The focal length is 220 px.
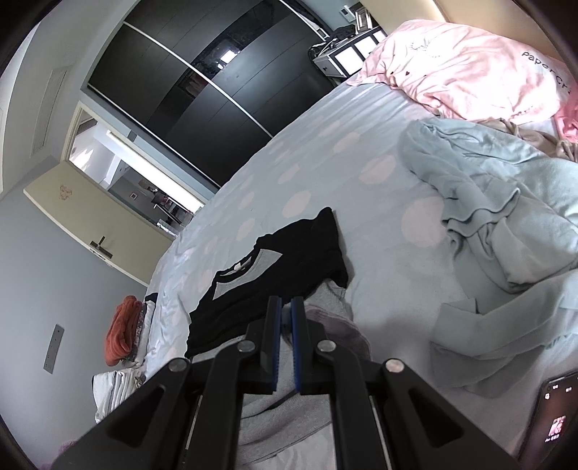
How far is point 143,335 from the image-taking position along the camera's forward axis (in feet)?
2.262

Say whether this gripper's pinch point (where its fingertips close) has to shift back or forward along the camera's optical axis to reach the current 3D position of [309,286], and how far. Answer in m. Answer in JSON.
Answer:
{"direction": "forward", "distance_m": 0.156}

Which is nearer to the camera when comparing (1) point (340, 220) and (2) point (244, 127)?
(1) point (340, 220)

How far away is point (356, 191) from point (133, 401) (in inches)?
14.36

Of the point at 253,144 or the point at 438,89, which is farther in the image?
the point at 253,144

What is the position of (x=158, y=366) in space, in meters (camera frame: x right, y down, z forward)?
(-0.395, 0.374, 0.518)

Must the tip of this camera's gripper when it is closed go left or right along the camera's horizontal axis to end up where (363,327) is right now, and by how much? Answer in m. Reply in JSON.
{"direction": "right", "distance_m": 0.081}

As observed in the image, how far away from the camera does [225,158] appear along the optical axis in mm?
1800

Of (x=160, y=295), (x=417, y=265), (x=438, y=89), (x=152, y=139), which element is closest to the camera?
(x=417, y=265)

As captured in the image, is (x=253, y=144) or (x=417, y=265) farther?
(x=253, y=144)

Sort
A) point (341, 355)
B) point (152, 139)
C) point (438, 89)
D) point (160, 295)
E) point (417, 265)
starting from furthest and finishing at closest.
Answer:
1. point (152, 139)
2. point (160, 295)
3. point (438, 89)
4. point (417, 265)
5. point (341, 355)

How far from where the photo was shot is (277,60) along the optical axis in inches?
48.34

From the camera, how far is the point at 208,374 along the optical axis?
0.220 feet

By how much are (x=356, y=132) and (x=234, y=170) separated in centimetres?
163.9

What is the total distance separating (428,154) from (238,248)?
1.447 feet

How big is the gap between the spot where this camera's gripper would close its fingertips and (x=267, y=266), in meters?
0.265

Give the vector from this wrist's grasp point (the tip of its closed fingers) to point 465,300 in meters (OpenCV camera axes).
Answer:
(0.152, 0.013, 0.011)

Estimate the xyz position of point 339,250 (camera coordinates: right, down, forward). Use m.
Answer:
(0.069, 0.008, 0.286)

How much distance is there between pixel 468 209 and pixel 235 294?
0.388 meters

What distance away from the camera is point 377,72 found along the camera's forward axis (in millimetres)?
480

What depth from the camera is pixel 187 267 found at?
73.9 centimetres

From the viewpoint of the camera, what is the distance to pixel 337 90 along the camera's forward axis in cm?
71.0

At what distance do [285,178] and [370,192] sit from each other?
0.957 ft

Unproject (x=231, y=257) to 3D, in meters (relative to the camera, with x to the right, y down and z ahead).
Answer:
(-0.136, 0.033, 0.532)

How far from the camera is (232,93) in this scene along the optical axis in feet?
4.585

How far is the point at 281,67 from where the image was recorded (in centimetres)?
127.3

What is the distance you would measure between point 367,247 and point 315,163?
0.295 metres
